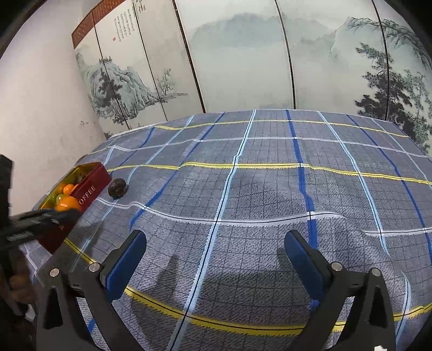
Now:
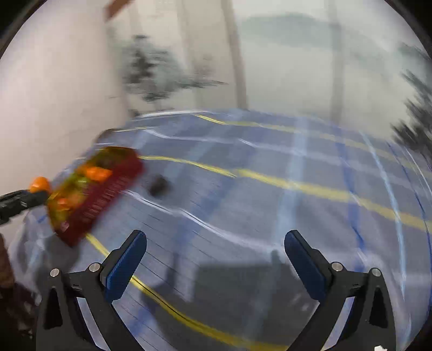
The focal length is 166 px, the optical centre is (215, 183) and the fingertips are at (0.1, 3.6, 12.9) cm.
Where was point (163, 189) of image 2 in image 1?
[120, 189]
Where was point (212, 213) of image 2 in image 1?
[158, 201]
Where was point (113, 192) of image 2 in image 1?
[84, 201]
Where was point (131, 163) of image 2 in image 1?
[98, 175]
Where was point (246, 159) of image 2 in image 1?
[194, 152]
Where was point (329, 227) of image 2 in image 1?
[275, 194]
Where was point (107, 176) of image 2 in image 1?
[79, 189]
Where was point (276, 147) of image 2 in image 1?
[224, 137]
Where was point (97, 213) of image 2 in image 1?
[71, 221]
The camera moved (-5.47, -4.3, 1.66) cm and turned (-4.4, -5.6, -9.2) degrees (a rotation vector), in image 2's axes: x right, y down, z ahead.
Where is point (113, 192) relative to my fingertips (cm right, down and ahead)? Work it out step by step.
Match in image 1: (84, 201)
Lens distortion: too large to triangulate
Depth by eye ≈ 26.5 cm
Right of the camera ≈ -18.7 cm
Down from the camera ≈ 1.7 cm
Offset = (right, down, depth) - fingertips = (-18.7, 1.7, 26.5) - (0.1, 3.6, 12.9) = (-18.8, -1.9, 13.6) cm
Between the fingers? no
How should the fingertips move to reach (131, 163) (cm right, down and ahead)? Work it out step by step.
Match in image 1: (98, 175)
Lens distortion: too large to triangulate
Depth by eye ≈ 29.2 cm
Right of the camera ≈ -16.1 cm
Down from the camera ≈ -3.8 cm
Offset = (right, down, depth) - fingertips = (-16.1, -3.8, 29.2) - (0.1, 3.6, 12.9) = (-16.2, -7.4, 16.3) cm
Between the fingers? no
